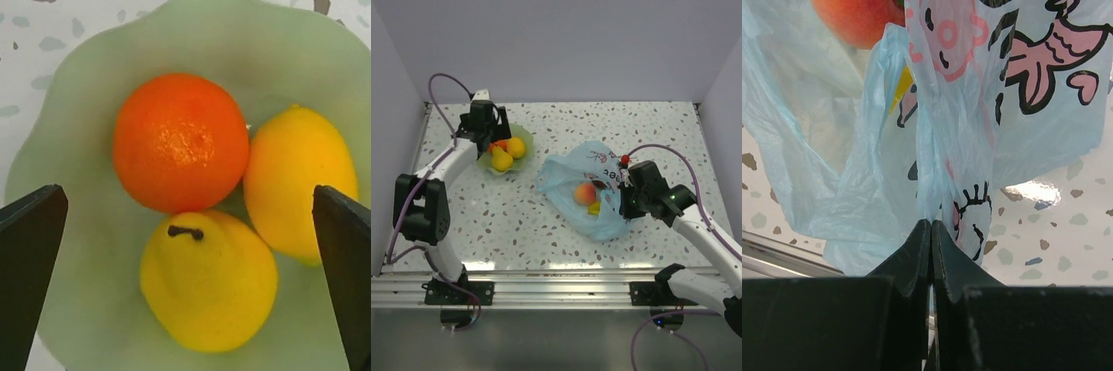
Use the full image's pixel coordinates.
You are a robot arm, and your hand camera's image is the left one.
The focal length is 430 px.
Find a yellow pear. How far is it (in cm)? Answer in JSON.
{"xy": [210, 279], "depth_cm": 19.7}
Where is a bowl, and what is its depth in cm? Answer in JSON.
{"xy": [72, 86], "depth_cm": 22.1}
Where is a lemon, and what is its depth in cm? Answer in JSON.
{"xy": [301, 180], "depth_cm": 22.2}
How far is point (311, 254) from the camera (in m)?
0.222
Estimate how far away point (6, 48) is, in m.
0.281
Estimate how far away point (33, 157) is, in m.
0.214
